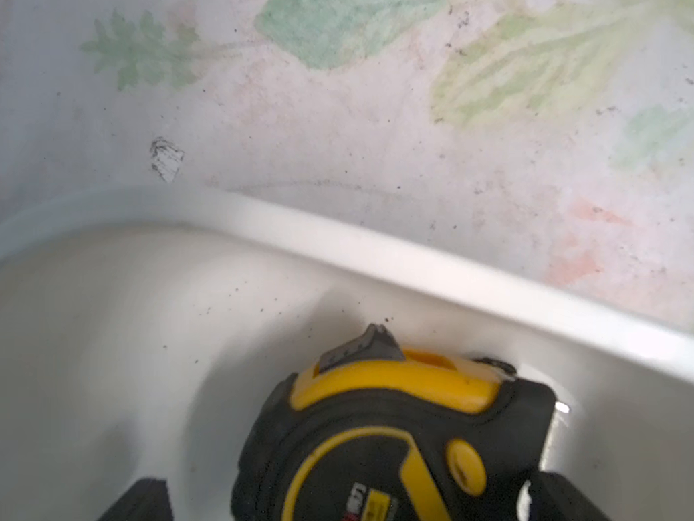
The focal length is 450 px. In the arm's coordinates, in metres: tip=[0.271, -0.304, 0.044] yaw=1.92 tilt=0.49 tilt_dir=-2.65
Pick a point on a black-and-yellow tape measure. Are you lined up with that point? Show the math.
Black-and-yellow tape measure: pixel (384, 478)
Going straight down, the gripper lands at: (345, 482)
Error right in the picture ≈ 0.009 m
Error up in the picture ≈ 0.006 m
Picture right, in the arm's axes = (cos(yaw), sin(yaw)) = (cos(1.92), sin(1.92)) = (-0.342, 0.940)
Picture up, in the arm's axes = (-sin(yaw), cos(yaw)) = (-0.940, -0.342)
Move = error right · picture right + error up · picture up = 0.009 · (-0.342, 0.940) + 0.006 · (-0.940, -0.342) = (-0.009, 0.006) m
New position = tip + move = (0.271, -0.304) + (-0.009, 0.006) = (0.262, -0.298) m
Distance to move = √((-0.009)² + 0.006²) = 0.011 m
Lined up (within 0.02 m)? 0.011 < 0.02, so yes
